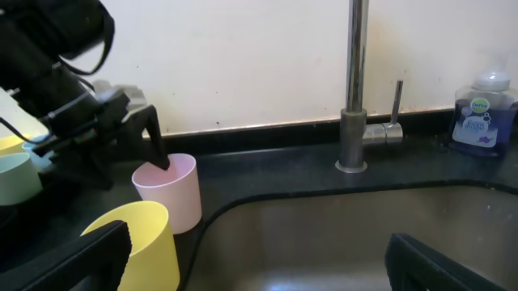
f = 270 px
The faucet at (352, 97), left of the hand or right of it? -> The faucet at (352, 97)? right.
What's the approach distance from the fingertips to the faucet at (352, 97)? -> About 297 mm along the axis.
